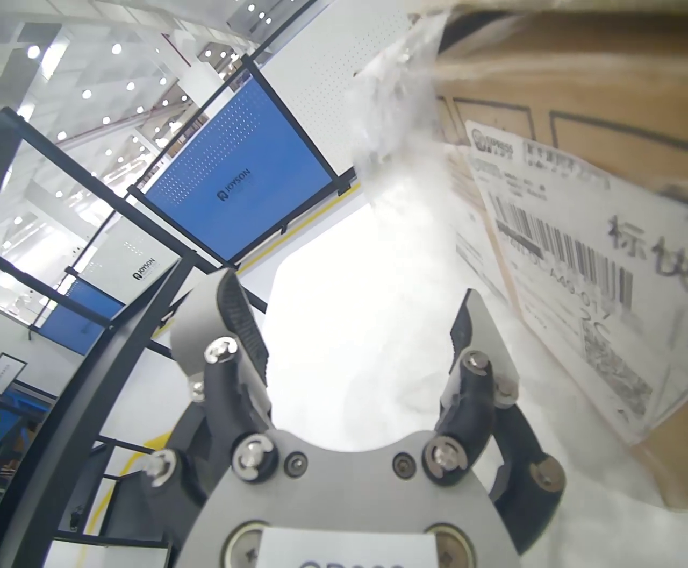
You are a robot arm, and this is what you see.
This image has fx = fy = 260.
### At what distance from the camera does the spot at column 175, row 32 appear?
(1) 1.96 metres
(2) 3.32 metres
(2) 3.32 metres

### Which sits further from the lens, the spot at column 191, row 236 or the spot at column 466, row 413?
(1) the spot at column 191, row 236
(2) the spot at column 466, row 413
(1) the spot at column 191, row 236

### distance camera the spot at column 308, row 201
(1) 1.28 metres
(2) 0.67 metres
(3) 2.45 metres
(3) 2.45 metres

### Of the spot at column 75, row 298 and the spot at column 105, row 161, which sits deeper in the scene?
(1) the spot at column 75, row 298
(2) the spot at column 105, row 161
(2) the spot at column 105, row 161

